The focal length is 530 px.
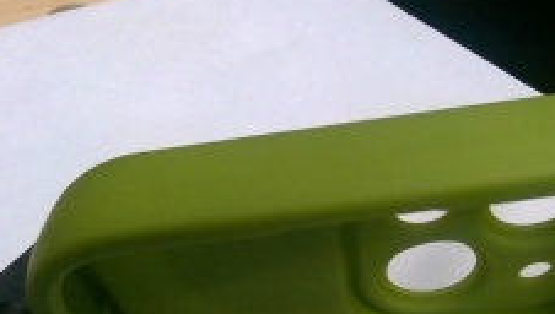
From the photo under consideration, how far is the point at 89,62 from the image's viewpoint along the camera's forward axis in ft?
1.109

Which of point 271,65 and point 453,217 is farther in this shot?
point 271,65

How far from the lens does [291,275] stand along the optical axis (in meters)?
0.072

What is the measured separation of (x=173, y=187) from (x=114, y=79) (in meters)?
0.289

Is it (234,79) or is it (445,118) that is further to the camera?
(234,79)

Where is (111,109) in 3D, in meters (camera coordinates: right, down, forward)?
(-0.094, -0.027, 0.312)

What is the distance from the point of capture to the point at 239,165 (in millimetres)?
61

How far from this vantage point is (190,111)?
1.068 ft

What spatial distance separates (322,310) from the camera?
0.076m

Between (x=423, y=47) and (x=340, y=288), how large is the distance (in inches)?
16.48

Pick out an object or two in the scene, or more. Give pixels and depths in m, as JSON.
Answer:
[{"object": "case", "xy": [396, 310], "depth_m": 0.077}]

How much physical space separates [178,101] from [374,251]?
27.4 cm

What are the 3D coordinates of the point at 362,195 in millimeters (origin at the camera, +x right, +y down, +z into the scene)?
(9, 4, 55)

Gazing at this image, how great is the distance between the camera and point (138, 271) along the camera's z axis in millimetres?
71

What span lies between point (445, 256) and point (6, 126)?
0.799 feet

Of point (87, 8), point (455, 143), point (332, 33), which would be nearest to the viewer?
point (455, 143)

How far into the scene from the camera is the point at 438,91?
411mm

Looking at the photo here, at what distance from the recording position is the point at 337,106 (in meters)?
0.365
